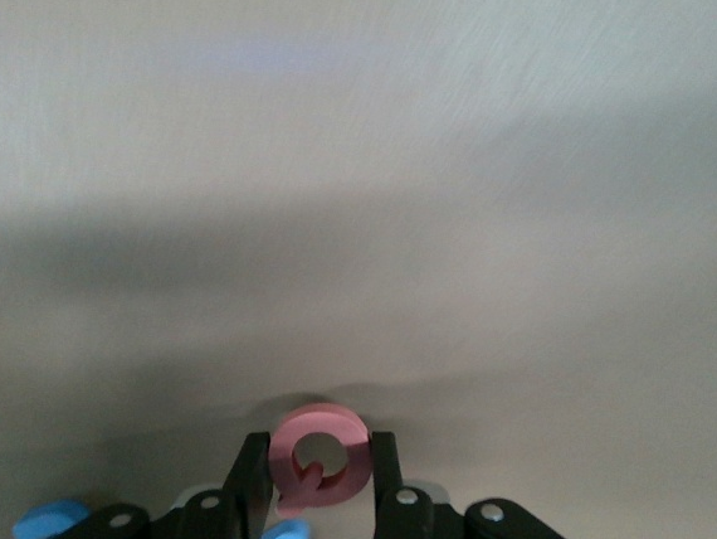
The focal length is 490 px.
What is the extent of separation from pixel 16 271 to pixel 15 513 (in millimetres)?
96

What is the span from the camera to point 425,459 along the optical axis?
17.5 centimetres

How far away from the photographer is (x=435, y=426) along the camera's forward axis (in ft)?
0.564

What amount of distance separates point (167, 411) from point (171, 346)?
0.025 metres

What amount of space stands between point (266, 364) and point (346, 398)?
30mm

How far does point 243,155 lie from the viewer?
15.0 cm

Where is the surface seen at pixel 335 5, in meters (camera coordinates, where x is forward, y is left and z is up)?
(0.141, 0.007, 0.076)

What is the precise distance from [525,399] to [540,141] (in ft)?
0.285

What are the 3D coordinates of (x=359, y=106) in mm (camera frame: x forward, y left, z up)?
(147, 0, 49)

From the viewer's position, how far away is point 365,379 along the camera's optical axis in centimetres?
16.8

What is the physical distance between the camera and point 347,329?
16.3 cm

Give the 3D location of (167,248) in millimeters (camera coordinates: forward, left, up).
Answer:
(157, 62, 7)

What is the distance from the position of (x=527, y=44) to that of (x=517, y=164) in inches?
1.35

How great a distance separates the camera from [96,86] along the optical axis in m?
0.145

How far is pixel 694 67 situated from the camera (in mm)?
145

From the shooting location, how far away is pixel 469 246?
157 mm

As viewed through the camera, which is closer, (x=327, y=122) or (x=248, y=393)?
(x=327, y=122)

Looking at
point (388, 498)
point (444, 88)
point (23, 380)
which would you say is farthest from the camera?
point (23, 380)

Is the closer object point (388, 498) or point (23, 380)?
point (388, 498)

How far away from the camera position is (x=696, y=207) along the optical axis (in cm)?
15.4

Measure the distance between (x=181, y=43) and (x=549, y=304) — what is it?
0.140 m

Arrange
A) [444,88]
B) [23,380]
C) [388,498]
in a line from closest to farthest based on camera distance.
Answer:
[388,498] < [444,88] < [23,380]

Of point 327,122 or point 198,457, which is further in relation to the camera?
point 198,457
